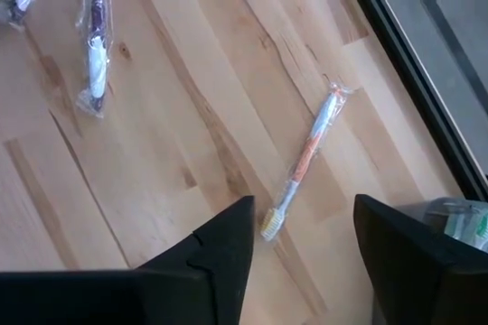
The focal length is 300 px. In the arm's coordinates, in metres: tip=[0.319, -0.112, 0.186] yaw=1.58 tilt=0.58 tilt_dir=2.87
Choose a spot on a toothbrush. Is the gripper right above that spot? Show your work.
Toothbrush: pixel (335, 100)
Where the gripper would land: (259, 215)
Offset right in the image ~ 0.082 m
Offset up in the image ~ 0.125 m
Image right, in the arm's axes = (cos(yaw), sin(yaw)) = (cos(1.58), sin(1.58)) = (-0.009, 1.000)
Image up, in the arm's axes = (-sin(yaw), cos(yaw)) = (-1.000, -0.009)
Move = offset right * image right + offset up * image up = 0.082 * (-0.009, 1.000) + 0.125 * (-1.000, -0.009) = (-0.126, 0.081) m
Goal = tip + move = (0.319, -0.112) + (-0.126, 0.081) = (0.193, -0.031) m
Length of the move = sqrt((-0.126)**2 + 0.081**2) = 0.150 m
Lined up (within 0.02 m)? 0.150 >= 0.02, so no
